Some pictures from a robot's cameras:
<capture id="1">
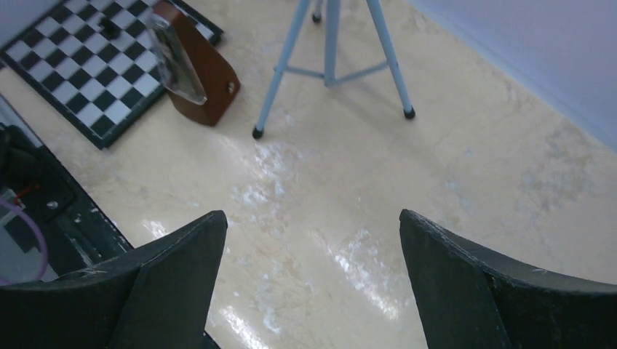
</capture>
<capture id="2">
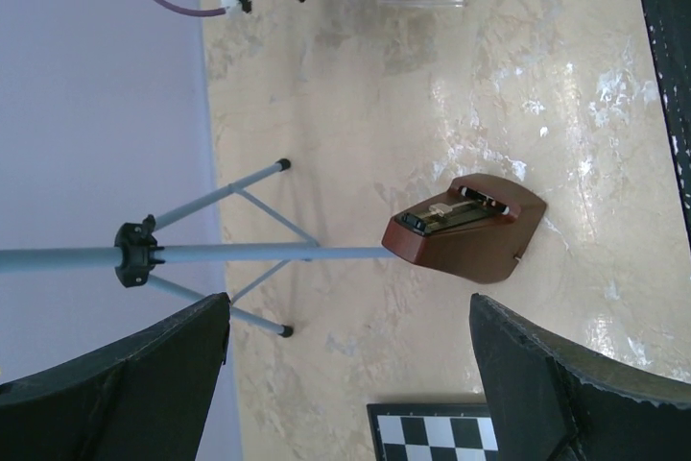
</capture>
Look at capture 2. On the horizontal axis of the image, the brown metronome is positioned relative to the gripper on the right.
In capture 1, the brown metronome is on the left.
